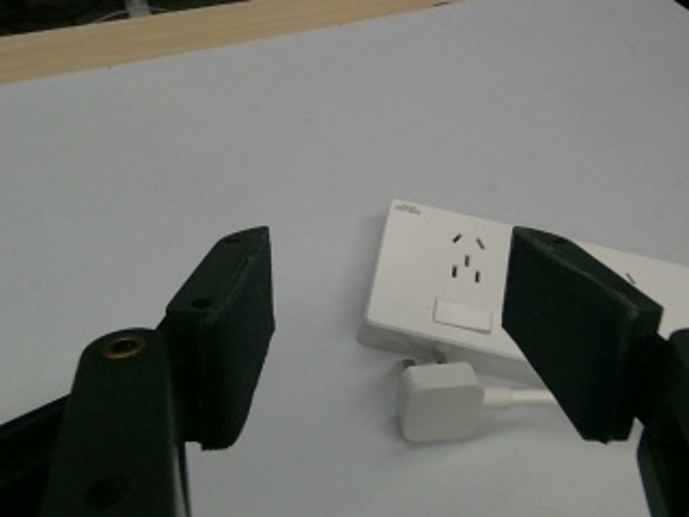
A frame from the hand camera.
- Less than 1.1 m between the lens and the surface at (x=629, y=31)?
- Yes
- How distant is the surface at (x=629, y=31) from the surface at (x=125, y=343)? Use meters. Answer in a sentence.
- As the crow flies, the surface at (x=125, y=343) to the surface at (x=629, y=31) is 0.567 m.
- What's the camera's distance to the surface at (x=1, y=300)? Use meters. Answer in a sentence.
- The photo places the surface at (x=1, y=300) at a depth of 0.253 m.
